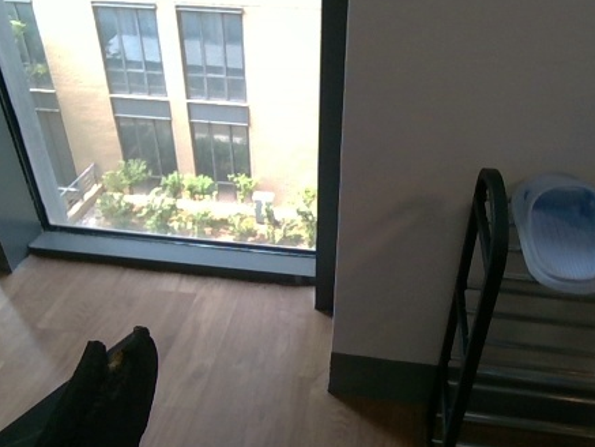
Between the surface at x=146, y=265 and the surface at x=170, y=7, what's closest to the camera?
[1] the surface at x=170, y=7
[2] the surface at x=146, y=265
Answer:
1
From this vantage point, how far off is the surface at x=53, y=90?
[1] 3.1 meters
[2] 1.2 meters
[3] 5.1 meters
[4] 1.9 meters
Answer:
2
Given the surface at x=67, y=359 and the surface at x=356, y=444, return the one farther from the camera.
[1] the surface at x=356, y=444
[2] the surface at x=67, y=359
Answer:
2
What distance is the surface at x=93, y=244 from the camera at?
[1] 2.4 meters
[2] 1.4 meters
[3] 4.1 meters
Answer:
2
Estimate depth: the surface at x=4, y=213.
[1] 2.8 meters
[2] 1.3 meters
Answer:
2
